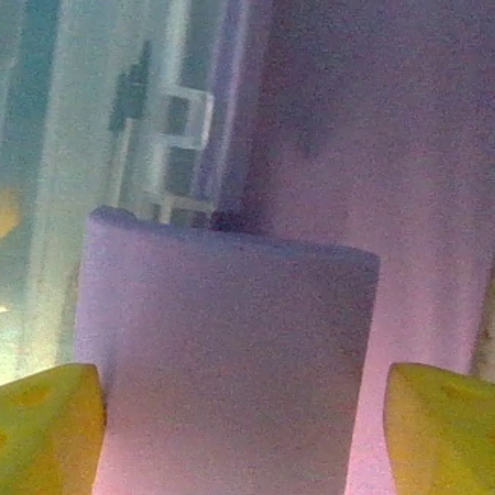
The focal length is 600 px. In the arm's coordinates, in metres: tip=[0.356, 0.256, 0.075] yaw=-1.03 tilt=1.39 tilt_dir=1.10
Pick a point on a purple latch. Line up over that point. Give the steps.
Purple latch: pixel (223, 319)
Going straight down, the gripper lands at: (241, 393)
Offset right in the picture ≈ 0.008 m (measured in the arm's xy plane; from this camera angle, the point appears left of the landing spot)
Offset up in the picture ≈ 0.009 m
Picture right, in the arm's axes = (cos(yaw), sin(yaw)) = (cos(-1.03), sin(-1.03)) = (0.515, -0.857)
Picture up, in the arm's axes = (-sin(yaw), cos(yaw)) = (0.857, 0.515)
Move = offset right * picture right + offset up * picture up = 0.008 * (0.515, -0.857) + 0.009 * (0.857, 0.515) = (0.012, -0.002) m
Goal = tip + move = (0.356, 0.256) + (0.012, -0.002) = (0.368, 0.254) m
Length of the move = sqrt(0.012^2 + (-0.002)^2) = 0.012 m
Lined up before the move (within 0.02 m)? 0.012 < 0.02, so yes
